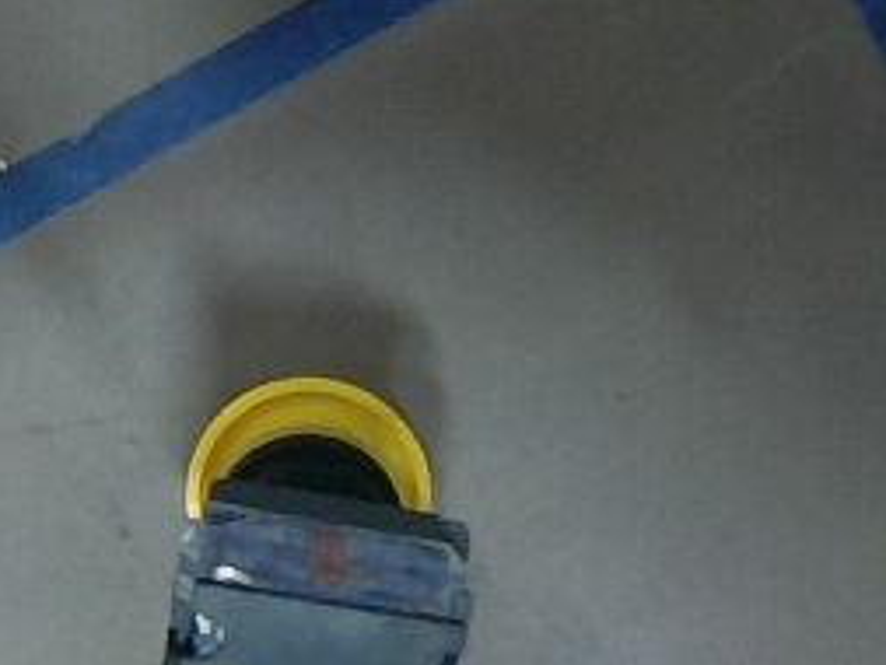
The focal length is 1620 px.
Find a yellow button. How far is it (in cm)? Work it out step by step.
Pixel: (309, 659)
Edges: (172, 585), (466, 629)
Span in pixels = √((466 − 172)² + (629 − 585)²) = 297 px
Real span ≈ 3.6 cm
Depth = focal length × real span ÷ span in pixels = 1620 × 3.6 ÷ 297 = 19.6 cm
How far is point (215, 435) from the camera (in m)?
0.258
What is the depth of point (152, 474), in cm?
26.2
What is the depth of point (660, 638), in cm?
26.6
